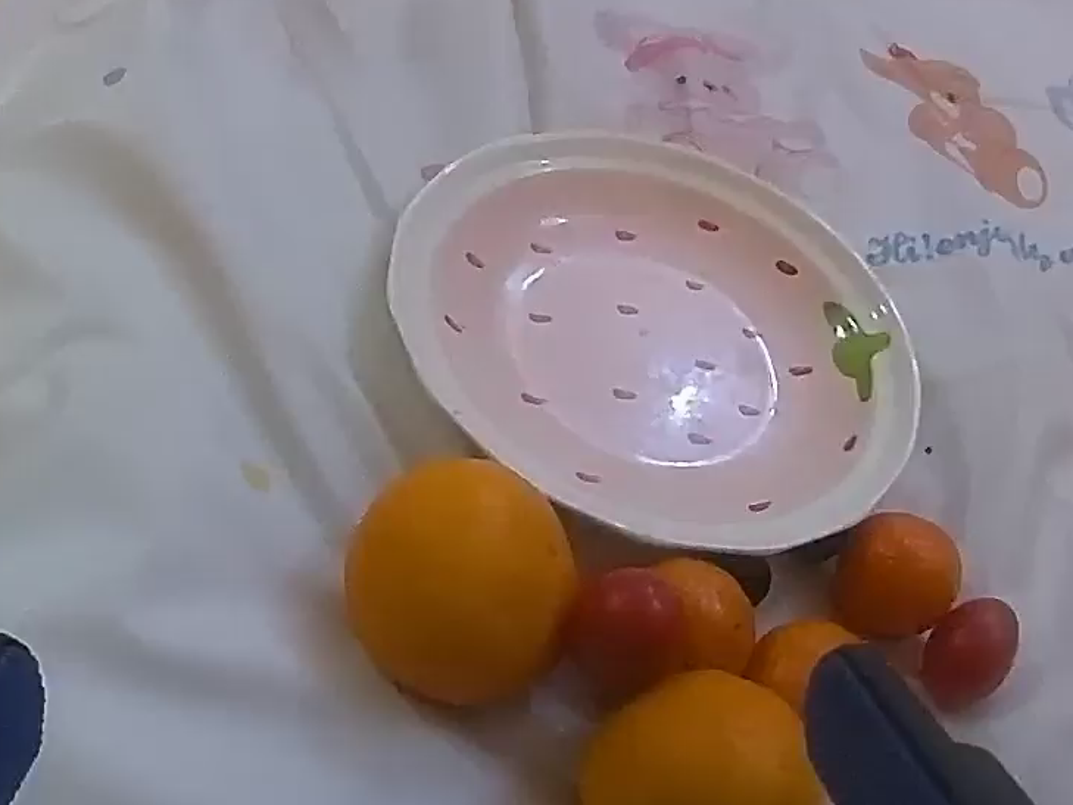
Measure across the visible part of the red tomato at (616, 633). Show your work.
Real span ≈ 3.3 cm
Opposite edges: (572, 659), (683, 596)
Span in the image = √((683 − 572)² + (659 − 596)²) = 128 px
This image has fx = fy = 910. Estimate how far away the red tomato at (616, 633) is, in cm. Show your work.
Depth = focal length × real span ÷ span in the image = 910 × 3.3 ÷ 128 = 23.5 cm
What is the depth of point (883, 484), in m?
0.267
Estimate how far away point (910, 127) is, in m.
0.429
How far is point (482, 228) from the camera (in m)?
0.344
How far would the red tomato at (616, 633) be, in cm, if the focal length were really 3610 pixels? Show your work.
Depth = focal length × real span ÷ span in the image = 3610 × 3.3 ÷ 128 = 93.1 cm
